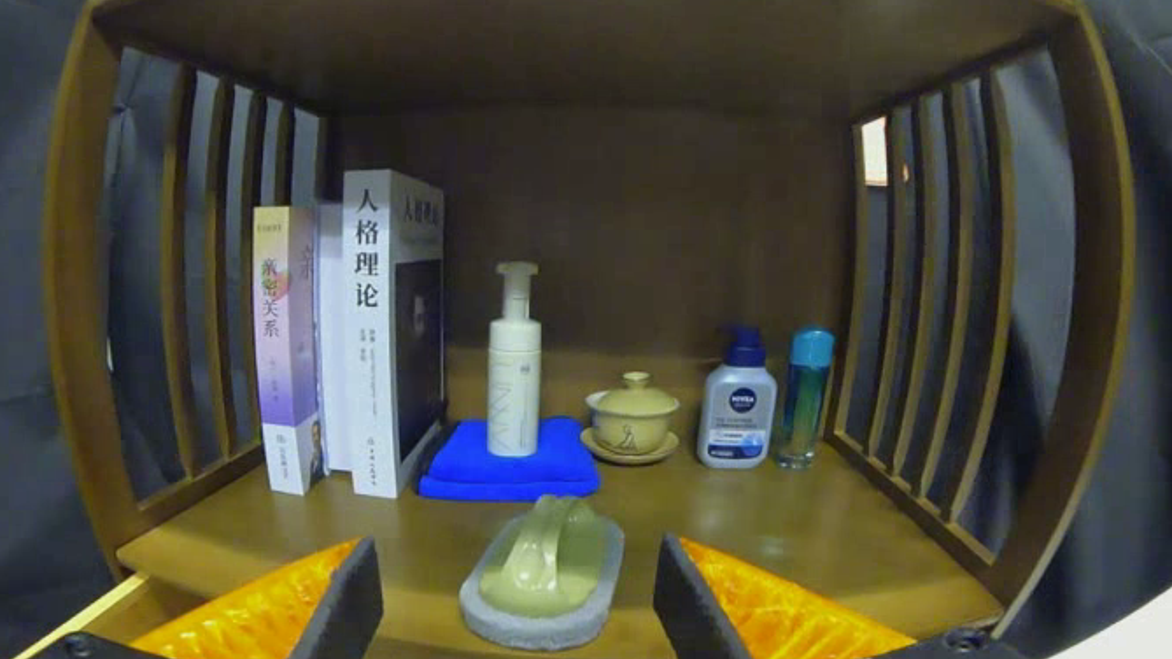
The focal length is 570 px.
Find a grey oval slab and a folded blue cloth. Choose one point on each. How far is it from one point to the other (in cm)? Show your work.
Grey oval slab: at (531, 626), depth ~ 23.0 cm
Folded blue cloth: at (510, 468), depth ~ 41.0 cm
Gap in the image plane ~ 4.0 cm
Depth gap = 41.0 - 23.0 = 18.0 cm
Total distance = sqrt(gap in the image plane**2 + depth gap**2) = sqrt(4.0**2 + 18.0**2) = 18.4 cm
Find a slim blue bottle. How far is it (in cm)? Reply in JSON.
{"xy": [803, 393], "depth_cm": 44.3}
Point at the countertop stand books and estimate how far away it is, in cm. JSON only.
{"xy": [374, 335], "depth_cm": 38.3}
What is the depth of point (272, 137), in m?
0.446
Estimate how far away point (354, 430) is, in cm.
39.2
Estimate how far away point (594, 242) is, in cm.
54.2
